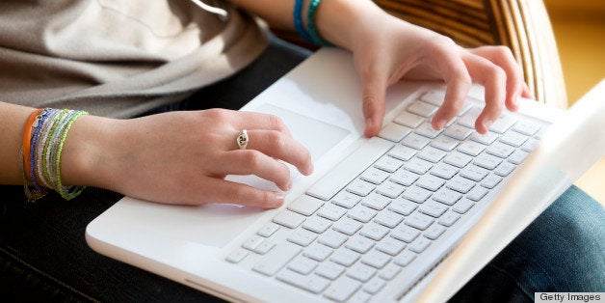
**The beaded bracelet located at <46, 151>: how long? Tell me briefly.**
Best guess, 0.059 m.

**From the space bar located at <349, 168>, how far is the keyboard key located at <303, 281>? Tell me briefly.**
Close to 0.122 m.

**Give an estimate of the overall length of the keyboard key located at <303, 281>. Tell me briefly.**
I make the keyboard key located at <303, 281> about 0.031 m.

**The keyboard key located at <303, 281> is how far from the camera? Tell me briefly.**
The keyboard key located at <303, 281> sits about 0.758 m away.

